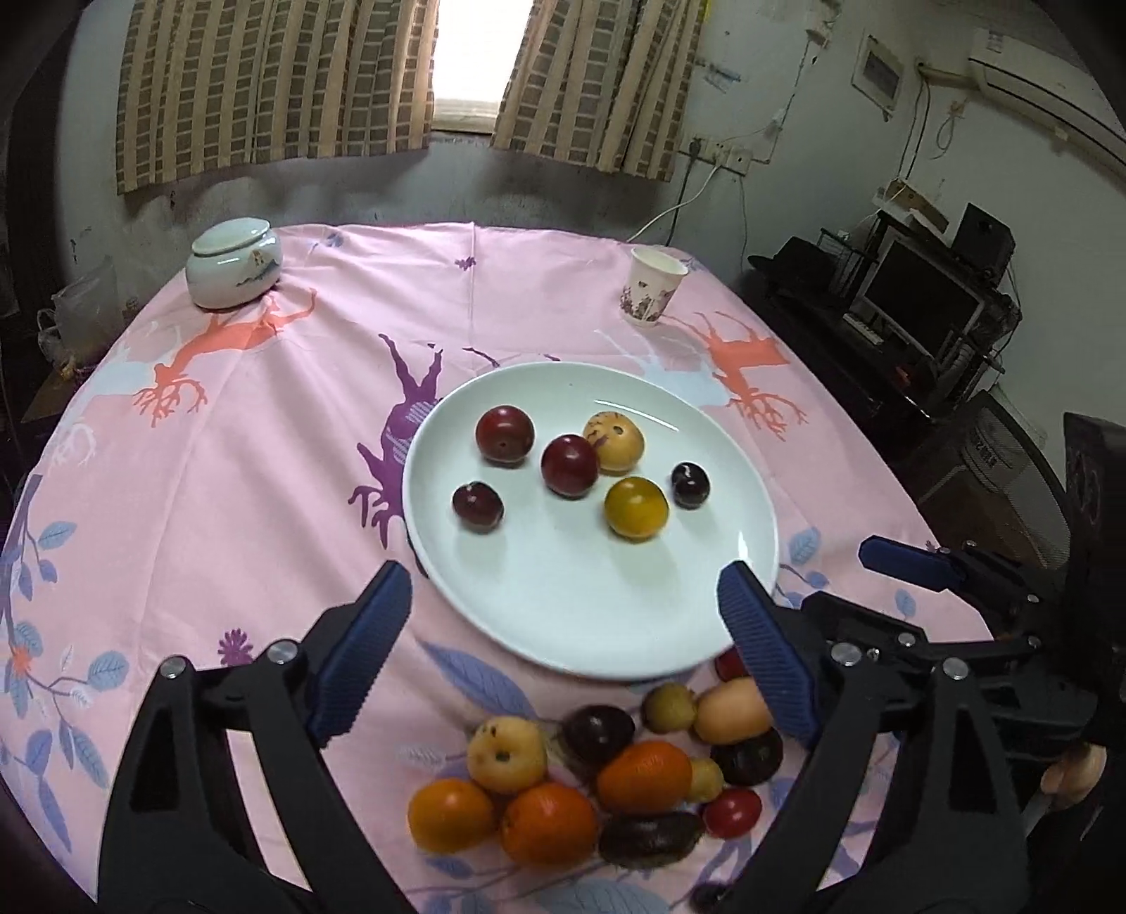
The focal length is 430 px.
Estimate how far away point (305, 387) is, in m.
0.312
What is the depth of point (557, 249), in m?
0.620
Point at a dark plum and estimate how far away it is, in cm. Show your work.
Pixel: (477, 506)
Edges: (463, 485), (494, 529)
Size in pixels = √((494 − 463)² + (529 − 485)²) = 54 px
Real size ≈ 3.2 cm
Depth = focal length × real size / size in pixels = 430 × 3.2 / 54 = 25.5 cm
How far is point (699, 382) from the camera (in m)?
0.435
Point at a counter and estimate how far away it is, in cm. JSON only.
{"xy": [282, 422], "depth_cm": 28.9}
